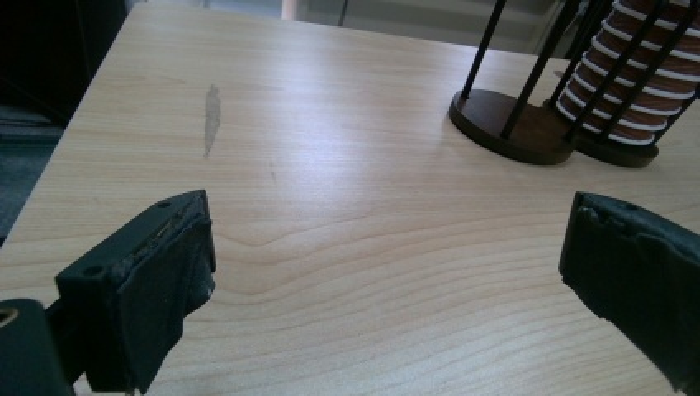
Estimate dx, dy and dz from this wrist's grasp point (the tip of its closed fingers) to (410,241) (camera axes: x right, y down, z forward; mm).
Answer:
(21, 14, 68)

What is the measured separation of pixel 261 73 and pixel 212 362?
9.48 inches

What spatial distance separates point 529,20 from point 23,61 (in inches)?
78.34

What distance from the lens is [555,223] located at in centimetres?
22.0

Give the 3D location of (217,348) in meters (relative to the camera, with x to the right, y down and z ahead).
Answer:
(-0.045, 0.051, 0.122)

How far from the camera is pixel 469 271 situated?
6.85 inches

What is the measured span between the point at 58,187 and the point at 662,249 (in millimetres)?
213

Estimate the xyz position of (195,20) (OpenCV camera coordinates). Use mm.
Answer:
(-157, -181, 362)

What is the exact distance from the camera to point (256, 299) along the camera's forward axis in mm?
139

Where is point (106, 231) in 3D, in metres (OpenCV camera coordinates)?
(-0.102, 0.014, 0.149)

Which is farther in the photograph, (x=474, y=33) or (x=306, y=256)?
(x=474, y=33)

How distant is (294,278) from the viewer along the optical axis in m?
0.151

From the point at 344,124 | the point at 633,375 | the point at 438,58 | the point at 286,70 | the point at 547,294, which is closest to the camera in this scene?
the point at 633,375

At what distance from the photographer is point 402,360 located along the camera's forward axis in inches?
5.21

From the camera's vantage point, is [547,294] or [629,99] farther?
[629,99]

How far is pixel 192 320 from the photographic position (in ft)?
0.417

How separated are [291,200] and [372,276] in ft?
0.194

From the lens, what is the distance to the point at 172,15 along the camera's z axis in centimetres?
35.8

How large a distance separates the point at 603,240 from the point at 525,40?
2043 millimetres

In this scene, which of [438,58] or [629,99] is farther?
[438,58]

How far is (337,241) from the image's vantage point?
171mm

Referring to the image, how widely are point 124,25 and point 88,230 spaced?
0.256 meters

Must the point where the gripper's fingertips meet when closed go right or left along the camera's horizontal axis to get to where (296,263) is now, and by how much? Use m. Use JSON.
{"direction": "left", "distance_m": 0.033}

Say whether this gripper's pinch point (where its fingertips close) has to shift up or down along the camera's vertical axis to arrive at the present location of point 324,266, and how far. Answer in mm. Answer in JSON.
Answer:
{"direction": "down", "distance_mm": 23}

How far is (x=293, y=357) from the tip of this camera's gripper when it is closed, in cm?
5.8

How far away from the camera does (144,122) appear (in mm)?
212

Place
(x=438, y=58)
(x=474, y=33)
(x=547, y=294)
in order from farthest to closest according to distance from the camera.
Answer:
(x=474, y=33)
(x=438, y=58)
(x=547, y=294)
